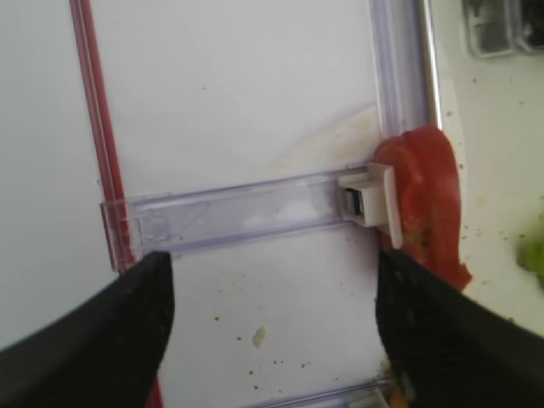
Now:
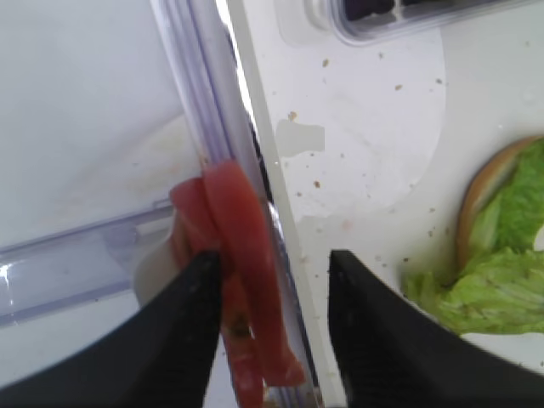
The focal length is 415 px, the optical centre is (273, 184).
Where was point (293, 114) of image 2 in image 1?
[450, 113]
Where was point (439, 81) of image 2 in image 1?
out of view
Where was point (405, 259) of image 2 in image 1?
[521, 235]
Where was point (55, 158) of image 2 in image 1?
[288, 126]
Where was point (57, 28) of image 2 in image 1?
[309, 41]
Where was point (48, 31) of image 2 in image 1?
[303, 42]
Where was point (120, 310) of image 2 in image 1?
[305, 248]
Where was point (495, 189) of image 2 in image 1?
out of view
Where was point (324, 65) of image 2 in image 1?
[473, 82]
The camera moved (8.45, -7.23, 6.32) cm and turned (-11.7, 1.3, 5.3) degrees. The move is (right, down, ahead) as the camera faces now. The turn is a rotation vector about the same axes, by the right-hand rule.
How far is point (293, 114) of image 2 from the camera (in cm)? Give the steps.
Match in image 1: (450, 113)
Lens distortion: small
Corrected for the turn = (450, 113) rotated by (11.7, -1.3, -5.3) degrees = (438, 6)
Parallax in x = 438 - 293 = 145 px
Pixels from centre = 438 - 273 = 165 px
Depth = (focal length × move right - pixels from centre × move ahead) / parallax = (415 × 8.45 - 165 × 6.32) / 145 = (3506.75 - 1042.8) / 145 = 2463.95 / 145 = 17.0 cm
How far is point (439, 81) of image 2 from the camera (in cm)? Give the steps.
Match in image 1: out of view, so can't triangulate
Depth by eye ≈ 17.8 cm
